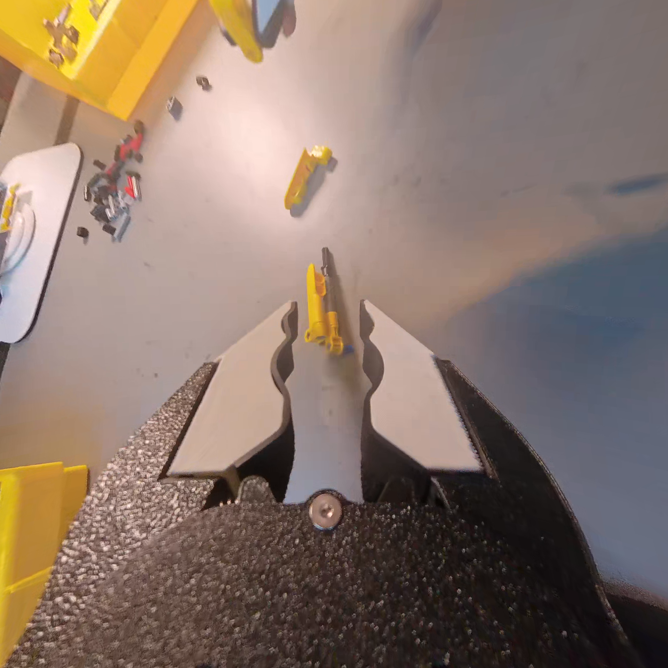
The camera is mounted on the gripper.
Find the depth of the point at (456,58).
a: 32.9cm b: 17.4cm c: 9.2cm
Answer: b
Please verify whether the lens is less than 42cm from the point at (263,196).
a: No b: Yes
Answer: b
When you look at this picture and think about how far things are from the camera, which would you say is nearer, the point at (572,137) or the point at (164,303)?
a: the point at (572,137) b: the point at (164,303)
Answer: a
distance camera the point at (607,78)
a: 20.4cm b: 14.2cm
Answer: b
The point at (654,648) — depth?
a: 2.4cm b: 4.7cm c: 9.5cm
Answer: c
